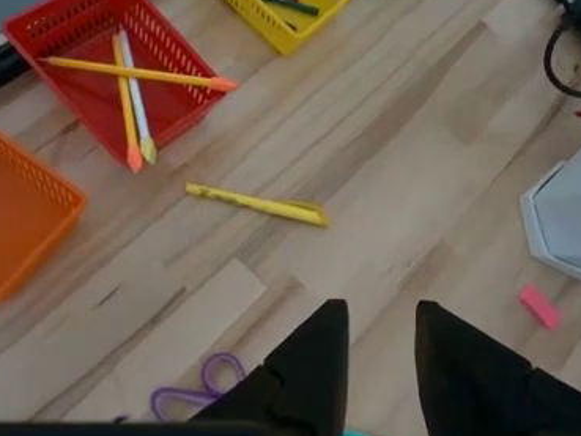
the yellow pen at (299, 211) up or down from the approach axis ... Down.
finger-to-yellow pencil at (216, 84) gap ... 37.4cm.
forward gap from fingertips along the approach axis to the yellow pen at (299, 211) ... 37.0cm.
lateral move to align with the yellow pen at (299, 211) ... Left by 5.0cm.
